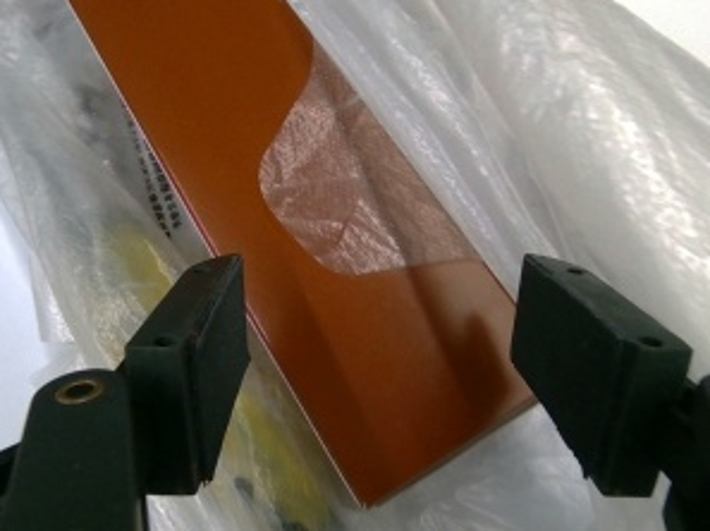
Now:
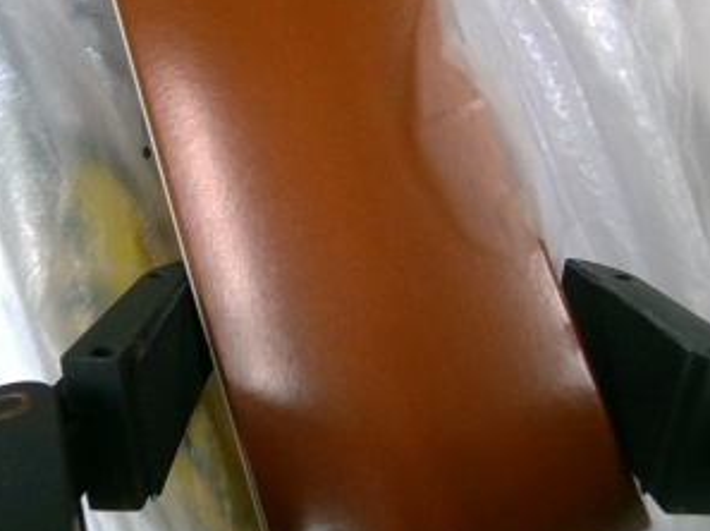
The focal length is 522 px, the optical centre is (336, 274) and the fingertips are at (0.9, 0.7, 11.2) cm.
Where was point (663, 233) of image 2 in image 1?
[521, 244]
